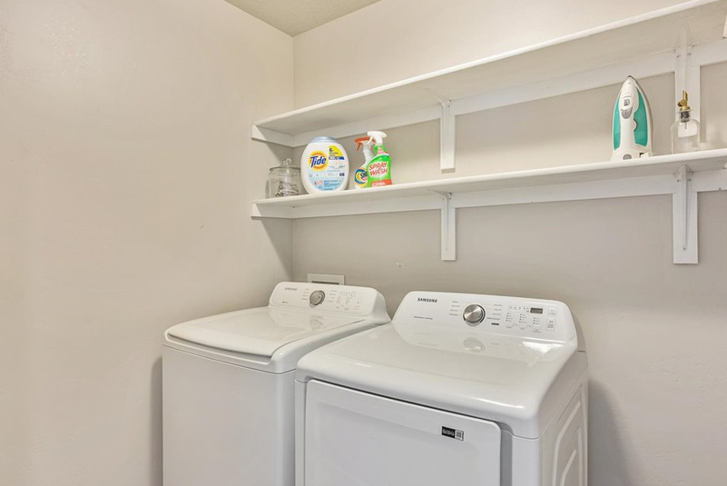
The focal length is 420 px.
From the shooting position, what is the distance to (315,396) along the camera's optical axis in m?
1.13

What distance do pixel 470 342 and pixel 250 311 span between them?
1.01m

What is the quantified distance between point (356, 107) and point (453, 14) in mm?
560

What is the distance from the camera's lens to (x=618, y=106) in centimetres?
131

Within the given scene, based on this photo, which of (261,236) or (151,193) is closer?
(151,193)

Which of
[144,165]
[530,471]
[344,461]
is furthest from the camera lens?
[144,165]

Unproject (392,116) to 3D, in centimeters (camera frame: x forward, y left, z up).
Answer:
(195, -13, 58)

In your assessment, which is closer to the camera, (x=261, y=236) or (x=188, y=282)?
(x=188, y=282)

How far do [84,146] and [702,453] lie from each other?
227 centimetres

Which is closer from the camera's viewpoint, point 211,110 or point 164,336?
point 164,336

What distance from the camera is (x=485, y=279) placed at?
1.68 metres

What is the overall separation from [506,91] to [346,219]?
919 millimetres

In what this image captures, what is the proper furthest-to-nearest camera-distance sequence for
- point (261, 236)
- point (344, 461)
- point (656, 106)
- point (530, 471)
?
point (261, 236), point (656, 106), point (344, 461), point (530, 471)

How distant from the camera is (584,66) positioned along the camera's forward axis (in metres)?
1.46

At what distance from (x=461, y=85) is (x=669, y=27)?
643 millimetres

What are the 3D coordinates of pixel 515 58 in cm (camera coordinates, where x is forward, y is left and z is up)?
(139, -49, 60)

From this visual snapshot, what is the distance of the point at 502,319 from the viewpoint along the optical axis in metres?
1.42

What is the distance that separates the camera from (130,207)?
1600mm

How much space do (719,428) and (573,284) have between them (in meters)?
0.58

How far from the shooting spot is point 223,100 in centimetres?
195

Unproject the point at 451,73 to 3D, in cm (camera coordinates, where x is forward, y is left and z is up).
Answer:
(151, -31, 60)

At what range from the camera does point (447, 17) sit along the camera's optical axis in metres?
1.83

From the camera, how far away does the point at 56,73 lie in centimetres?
143
